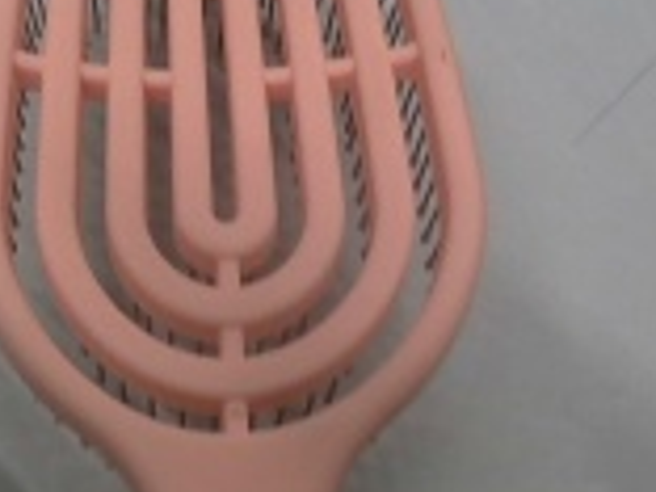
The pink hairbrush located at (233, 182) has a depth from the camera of 5.3 in.
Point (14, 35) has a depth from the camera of 5.4 in.
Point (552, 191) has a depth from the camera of 7.1 in.
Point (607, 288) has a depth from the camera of 6.7 in.
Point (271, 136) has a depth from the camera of 5.6 in.
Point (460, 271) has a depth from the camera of 5.1 in.
